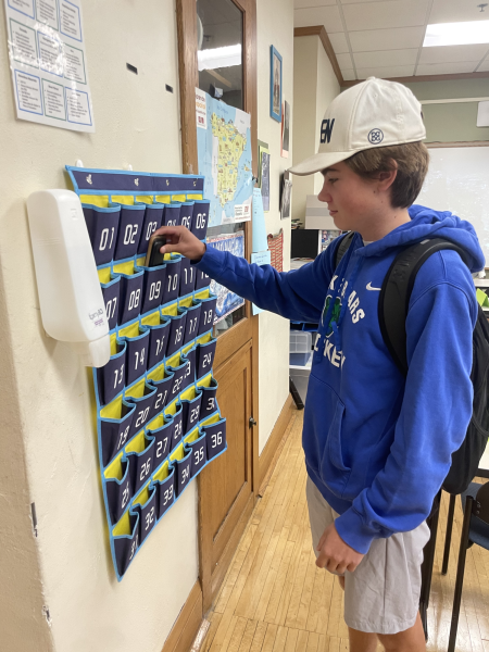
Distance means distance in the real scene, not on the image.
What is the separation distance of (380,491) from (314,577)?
1.10m

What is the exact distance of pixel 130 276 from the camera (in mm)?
919

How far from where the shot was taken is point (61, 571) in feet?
2.68

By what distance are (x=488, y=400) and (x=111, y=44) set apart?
1.05 meters

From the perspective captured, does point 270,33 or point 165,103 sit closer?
point 165,103

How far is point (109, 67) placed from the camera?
0.88 metres

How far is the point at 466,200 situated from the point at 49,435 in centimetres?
599

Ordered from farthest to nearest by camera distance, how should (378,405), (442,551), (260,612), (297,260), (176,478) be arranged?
1. (297,260)
2. (442,551)
3. (260,612)
4. (176,478)
5. (378,405)

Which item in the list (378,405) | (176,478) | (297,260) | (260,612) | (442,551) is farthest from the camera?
(297,260)

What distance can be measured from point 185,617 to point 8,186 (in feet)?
4.34

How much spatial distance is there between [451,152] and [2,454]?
6.00 m

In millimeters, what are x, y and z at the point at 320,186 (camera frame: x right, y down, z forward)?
(756, -1398, 4727)

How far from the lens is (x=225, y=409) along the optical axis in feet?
5.69

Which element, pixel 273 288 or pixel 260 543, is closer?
pixel 273 288

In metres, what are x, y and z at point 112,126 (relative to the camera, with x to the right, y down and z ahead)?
(-0.26, -0.39, 0.91)

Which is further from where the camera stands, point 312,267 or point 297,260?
point 297,260

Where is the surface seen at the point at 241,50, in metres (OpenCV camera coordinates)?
(-0.01, -1.00, 1.71)

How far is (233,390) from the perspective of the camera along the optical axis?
1.82m

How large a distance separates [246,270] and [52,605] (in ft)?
3.05

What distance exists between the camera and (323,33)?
383 centimetres

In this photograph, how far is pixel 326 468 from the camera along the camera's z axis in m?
1.07

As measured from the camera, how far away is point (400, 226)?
3.21 ft

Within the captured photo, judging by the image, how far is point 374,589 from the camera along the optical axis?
3.40 feet
